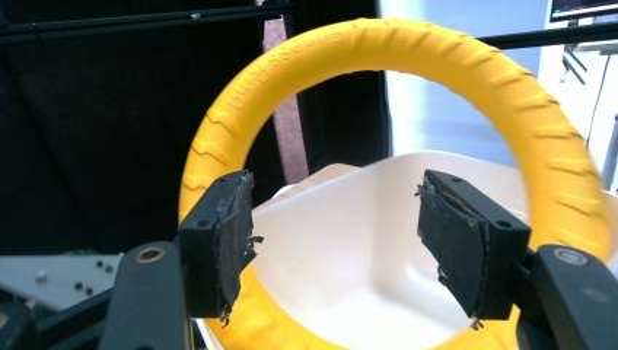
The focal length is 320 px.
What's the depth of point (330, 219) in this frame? 29.4 centimeters.
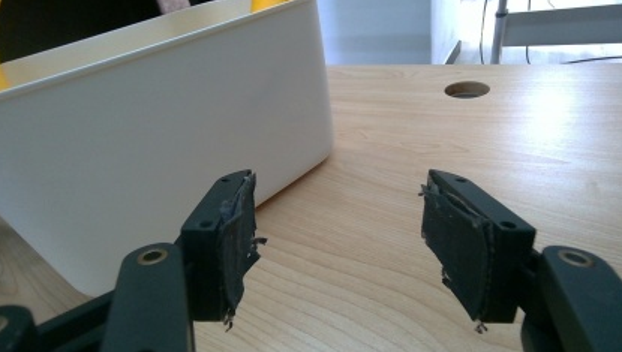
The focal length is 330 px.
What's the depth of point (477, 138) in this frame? 30.6 centimeters.
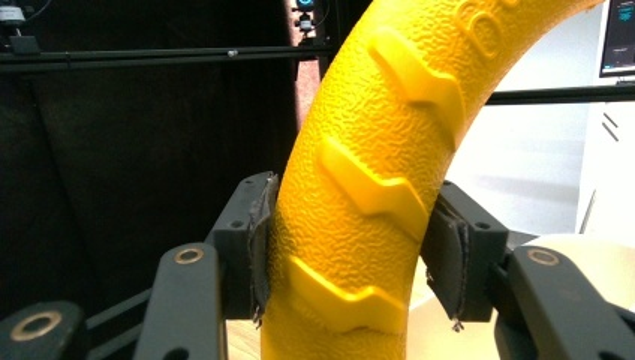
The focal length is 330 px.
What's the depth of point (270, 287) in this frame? 8.6 centimeters.
